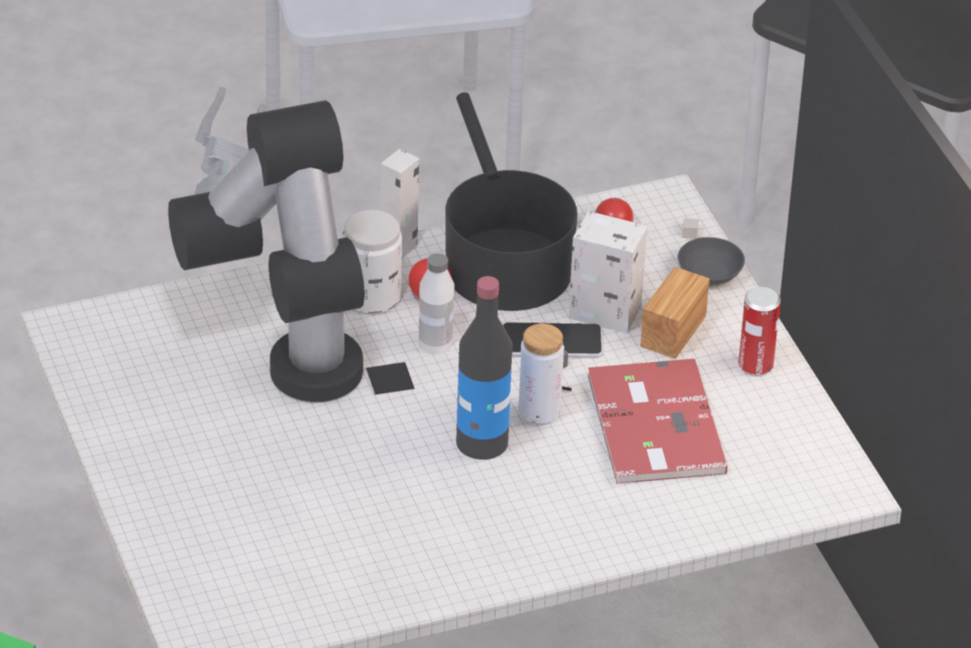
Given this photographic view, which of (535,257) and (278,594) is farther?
(535,257)

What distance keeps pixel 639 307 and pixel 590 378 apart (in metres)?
0.179

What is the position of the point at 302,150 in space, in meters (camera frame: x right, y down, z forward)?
(-0.260, -0.246, 5.363)

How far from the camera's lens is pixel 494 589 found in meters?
5.237

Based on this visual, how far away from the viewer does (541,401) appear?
546.2 centimetres

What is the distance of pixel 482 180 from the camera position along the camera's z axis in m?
5.756

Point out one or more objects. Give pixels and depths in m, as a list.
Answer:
- book (656, 421): 5.487 m
- bowl (711, 259): 5.785 m

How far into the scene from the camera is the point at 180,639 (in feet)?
16.890

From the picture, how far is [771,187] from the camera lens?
23.014 ft

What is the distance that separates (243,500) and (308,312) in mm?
287

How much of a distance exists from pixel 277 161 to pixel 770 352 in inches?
31.24

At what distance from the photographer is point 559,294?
5715 mm

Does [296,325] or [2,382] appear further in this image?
[2,382]

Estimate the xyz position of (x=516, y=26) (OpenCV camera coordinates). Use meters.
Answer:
(0.054, -0.523, 6.649)

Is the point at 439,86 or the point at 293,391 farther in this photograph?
the point at 439,86

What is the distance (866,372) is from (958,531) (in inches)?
13.56

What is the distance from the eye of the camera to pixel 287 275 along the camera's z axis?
17.684ft

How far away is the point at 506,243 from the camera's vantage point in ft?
19.037
